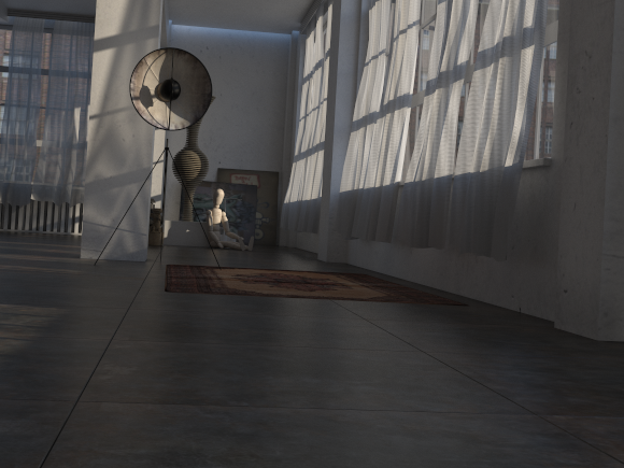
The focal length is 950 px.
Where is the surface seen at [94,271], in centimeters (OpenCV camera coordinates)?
(-158, 27, 694)

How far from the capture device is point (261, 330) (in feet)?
12.5

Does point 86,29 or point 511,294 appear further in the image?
point 86,29

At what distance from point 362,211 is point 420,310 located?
3958mm

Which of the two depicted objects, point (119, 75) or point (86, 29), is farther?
point (86, 29)

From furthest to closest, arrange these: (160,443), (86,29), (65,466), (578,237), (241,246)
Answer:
(86,29) > (241,246) > (578,237) > (160,443) > (65,466)

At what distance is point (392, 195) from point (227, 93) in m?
10.2

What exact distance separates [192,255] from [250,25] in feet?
24.5

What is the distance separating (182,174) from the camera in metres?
14.6

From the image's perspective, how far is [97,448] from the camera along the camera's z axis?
1773mm

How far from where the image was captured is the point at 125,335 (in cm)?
343

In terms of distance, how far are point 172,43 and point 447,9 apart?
11170 mm

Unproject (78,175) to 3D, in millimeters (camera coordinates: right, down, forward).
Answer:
(-4136, -1029, 16812)

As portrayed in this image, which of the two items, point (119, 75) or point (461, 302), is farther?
point (119, 75)

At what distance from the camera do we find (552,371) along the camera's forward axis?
10.2 feet

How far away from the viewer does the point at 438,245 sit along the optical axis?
6.53 metres

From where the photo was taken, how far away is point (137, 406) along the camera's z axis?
218 centimetres

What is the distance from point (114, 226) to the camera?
8805mm

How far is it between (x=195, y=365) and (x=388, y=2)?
7.51 metres

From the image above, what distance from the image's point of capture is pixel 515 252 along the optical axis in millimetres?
5592

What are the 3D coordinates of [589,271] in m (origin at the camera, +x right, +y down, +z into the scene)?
(1.25, 0.17, 4.29)

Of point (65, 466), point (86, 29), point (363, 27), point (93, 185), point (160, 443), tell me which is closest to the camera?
point (65, 466)

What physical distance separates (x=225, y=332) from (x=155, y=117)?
197 inches
